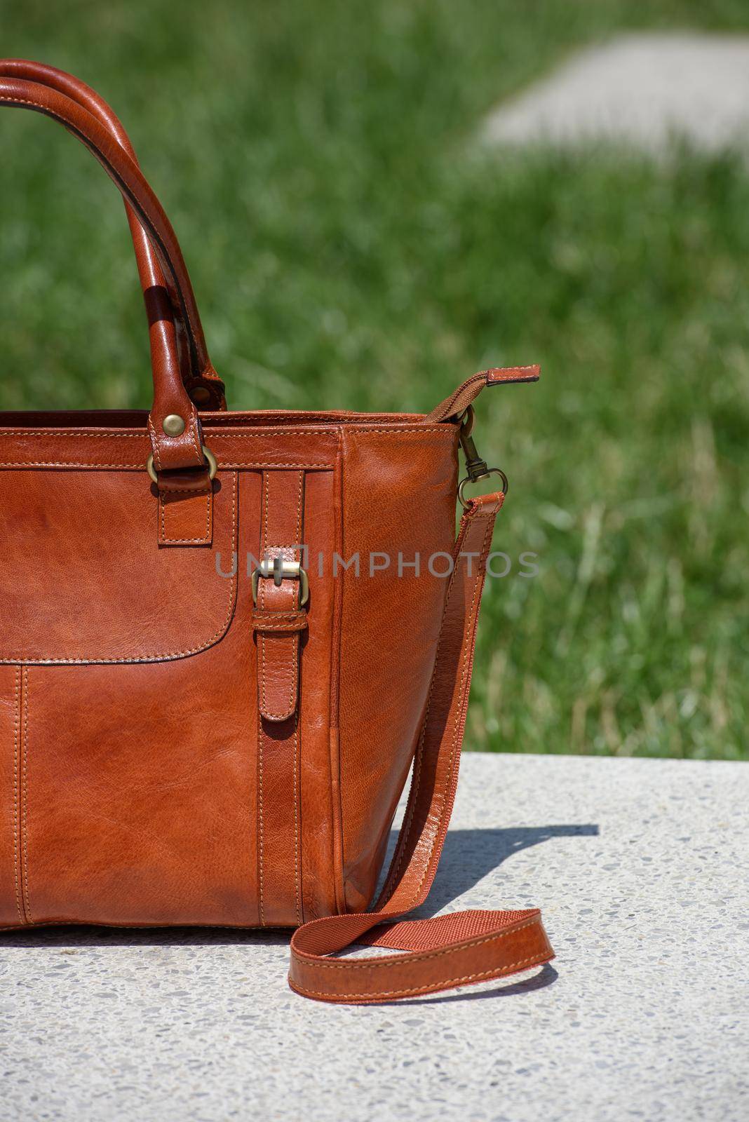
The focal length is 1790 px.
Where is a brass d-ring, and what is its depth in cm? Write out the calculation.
Location: (207, 460)
Edge pixels: (146, 469), (217, 461)
Size in pixels = √((217 - 146)² + (469 - 461)²) = 71 px
Physical size ≈ 4.0 cm
Depth = focal length × physical size / size in pixels = 1790 × 4.0 / 71 = 100.8 cm
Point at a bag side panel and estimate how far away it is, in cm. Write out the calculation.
Location: (389, 624)
Edge pixels: (359, 910), (409, 429)
Size in pixels = √((409 - 359)² + (910 - 429)²) = 484 px
Physical size ≈ 27.2 cm
Depth = focal length × physical size / size in pixels = 1790 × 27.2 / 484 = 100.6 cm
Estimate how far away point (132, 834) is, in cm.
100.1
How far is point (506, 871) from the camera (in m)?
1.121
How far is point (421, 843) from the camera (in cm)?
108.1
